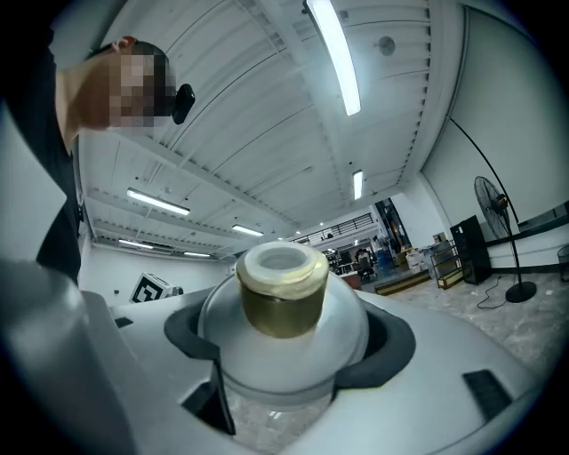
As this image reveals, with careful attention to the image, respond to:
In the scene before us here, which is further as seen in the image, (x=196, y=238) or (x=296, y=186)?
(x=196, y=238)

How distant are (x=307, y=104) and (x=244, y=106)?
0.75 metres

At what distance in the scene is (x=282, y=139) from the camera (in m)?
1.75

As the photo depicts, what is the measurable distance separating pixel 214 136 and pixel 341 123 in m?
1.78

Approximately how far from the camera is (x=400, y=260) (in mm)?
4305

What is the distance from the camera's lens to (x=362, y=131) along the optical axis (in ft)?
5.77

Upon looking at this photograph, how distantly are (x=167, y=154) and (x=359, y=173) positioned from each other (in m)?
3.10

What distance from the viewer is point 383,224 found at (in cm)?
632.7

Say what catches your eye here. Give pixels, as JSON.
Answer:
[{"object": "jar", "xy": [283, 309]}, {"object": "whitish cap", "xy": [278, 268]}]

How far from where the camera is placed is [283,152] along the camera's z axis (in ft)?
6.43

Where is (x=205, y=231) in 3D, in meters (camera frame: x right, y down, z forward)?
(-2.389, 0.267, 3.716)

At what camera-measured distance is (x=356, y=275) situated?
3.44 m

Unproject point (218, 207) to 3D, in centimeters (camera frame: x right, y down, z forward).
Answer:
(-157.3, -36.0, 297.3)

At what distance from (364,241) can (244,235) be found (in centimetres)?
631.3

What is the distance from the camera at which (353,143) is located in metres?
1.98

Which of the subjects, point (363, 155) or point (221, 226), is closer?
point (363, 155)

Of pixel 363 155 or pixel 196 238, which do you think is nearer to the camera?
pixel 363 155

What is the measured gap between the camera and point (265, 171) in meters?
2.29
